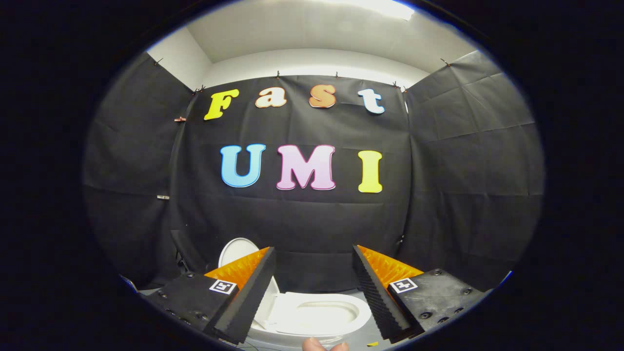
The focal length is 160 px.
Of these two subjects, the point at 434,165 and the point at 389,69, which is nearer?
the point at 434,165

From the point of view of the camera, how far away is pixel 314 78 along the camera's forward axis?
1.085 m

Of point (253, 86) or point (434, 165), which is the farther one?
point (253, 86)

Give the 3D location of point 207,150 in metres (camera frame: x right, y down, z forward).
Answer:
(-0.834, -0.240, 0.971)

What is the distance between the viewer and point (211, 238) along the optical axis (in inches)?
35.94

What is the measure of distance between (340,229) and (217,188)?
90.3 centimetres

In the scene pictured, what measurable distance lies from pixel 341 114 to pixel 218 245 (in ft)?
4.805

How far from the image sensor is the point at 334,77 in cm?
109.4

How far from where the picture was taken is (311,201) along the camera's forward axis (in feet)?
3.196

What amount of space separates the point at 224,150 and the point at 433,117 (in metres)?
1.566

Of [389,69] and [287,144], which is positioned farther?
[389,69]

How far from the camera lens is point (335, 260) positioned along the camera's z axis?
946 mm

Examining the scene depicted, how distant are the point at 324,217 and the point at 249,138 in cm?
79.8

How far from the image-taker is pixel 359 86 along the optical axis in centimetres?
109.3

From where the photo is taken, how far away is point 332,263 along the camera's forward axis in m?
0.944

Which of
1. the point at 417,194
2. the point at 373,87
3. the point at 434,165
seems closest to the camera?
the point at 434,165

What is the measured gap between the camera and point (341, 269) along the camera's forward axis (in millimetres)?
940

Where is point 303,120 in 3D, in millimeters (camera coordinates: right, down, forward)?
(-91, -463, 1035)

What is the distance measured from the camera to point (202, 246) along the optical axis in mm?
892

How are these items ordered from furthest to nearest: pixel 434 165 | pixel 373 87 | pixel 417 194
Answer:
pixel 373 87 → pixel 417 194 → pixel 434 165

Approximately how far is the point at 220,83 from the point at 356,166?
160.0 centimetres

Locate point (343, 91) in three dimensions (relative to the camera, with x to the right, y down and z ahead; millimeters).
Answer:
(219, -808, 1077)

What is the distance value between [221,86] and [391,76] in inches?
67.88
